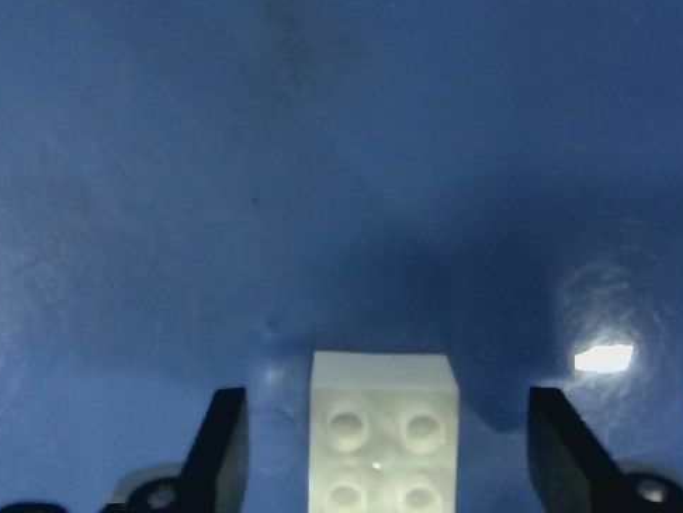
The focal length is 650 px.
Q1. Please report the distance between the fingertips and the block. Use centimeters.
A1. 1.8

